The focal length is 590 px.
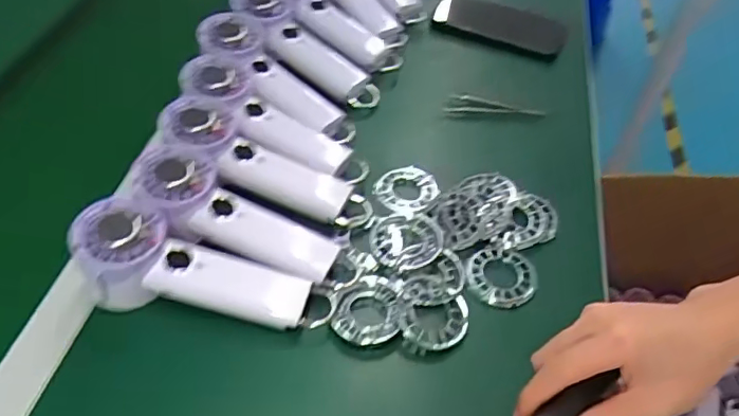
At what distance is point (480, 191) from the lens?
542mm

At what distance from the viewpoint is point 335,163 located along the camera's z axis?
56.1 cm

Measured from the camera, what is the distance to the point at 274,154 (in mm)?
541

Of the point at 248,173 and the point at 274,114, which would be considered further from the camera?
the point at 274,114

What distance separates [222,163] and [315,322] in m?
0.164

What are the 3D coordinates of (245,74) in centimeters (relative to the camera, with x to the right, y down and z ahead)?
(-12.4, -13.3, 59.5)

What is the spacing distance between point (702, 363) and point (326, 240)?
0.914 ft

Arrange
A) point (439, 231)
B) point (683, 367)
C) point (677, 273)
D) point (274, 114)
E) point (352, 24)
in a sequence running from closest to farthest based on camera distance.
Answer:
point (683, 367)
point (439, 231)
point (274, 114)
point (352, 24)
point (677, 273)

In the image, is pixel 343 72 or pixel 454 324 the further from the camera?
pixel 343 72

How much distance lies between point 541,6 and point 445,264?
1.014 meters

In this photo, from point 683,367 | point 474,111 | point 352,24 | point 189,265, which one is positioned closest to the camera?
point 683,367

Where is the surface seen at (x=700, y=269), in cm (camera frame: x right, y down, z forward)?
(66.8, 12.4, 119.7)

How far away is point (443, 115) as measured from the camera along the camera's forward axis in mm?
658

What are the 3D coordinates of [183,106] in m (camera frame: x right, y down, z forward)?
(-0.168, -0.092, 0.539)

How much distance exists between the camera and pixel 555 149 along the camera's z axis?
24.52 inches

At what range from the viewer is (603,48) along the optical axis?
7.512 ft

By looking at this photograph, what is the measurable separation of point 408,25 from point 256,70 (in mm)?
234

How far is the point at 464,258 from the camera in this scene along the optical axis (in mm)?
511

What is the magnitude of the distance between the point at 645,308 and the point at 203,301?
1.026 feet

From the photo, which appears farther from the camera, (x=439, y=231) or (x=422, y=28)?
(x=422, y=28)

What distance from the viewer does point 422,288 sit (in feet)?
1.553

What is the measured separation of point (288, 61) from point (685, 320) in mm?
469

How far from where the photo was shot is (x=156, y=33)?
136.4cm
